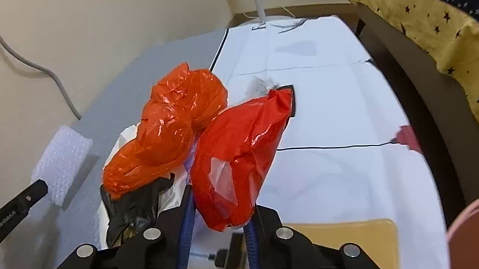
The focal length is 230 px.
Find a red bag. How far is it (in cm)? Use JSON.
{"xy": [236, 147], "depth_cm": 8.5}
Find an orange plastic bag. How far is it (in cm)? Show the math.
Pixel: (185, 99)
Edge pixels: (140, 120), (187, 155)
Span in pixels = sqrt((187 - 140)^2 + (155 - 120)^2) = 59 px
Real span: about 4.6 cm
Distance from the camera = focal length * real span / span in pixels = 230 * 4.6 / 59 = 17.9 cm
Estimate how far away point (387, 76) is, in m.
0.67
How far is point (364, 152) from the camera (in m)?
0.15
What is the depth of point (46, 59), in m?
0.28
